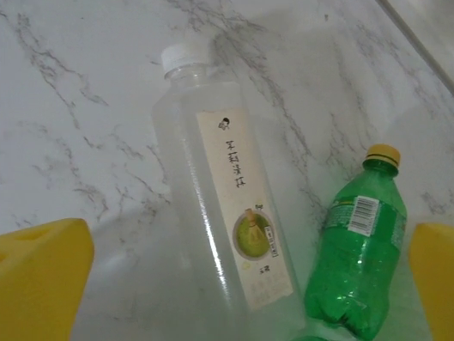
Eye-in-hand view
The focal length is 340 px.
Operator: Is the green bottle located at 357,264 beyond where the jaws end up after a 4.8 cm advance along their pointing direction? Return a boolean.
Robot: True
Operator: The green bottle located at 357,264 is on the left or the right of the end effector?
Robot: Right.
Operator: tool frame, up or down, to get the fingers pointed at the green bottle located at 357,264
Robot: Down.
